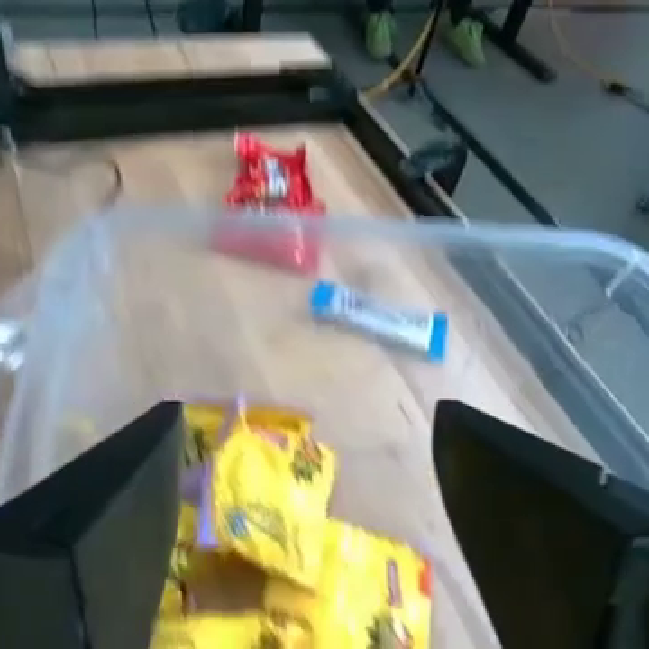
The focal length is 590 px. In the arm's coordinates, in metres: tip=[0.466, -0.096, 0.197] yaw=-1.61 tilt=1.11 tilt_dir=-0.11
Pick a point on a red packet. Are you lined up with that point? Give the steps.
Red packet: at (269, 181)
Where the gripper would land if it went straight down: below the picture
Gap right in the picture: about 0.018 m
Gap up in the picture: about 0.348 m
Picture right, in the arm's axes = (cos(yaw), sin(yaw)) = (cos(-1.61), sin(-1.61)) = (-0.039, -0.999)
Picture up, in the arm's axes = (-sin(yaw), cos(yaw)) = (0.999, -0.039)
Move = gap right * picture right + gap up * picture up = 0.018 * (-0.039, -0.999) + 0.348 * (0.999, -0.039) = (0.347, -0.032) m
Goal = tip + move = (0.466, -0.096) + (0.347, -0.032) = (0.813, -0.128) m
Length of the move = sqrt(0.347^2 + (-0.032)^2) = 0.348 m
Lined up (within 0.02 m)? 0.348 >= 0.02, so no
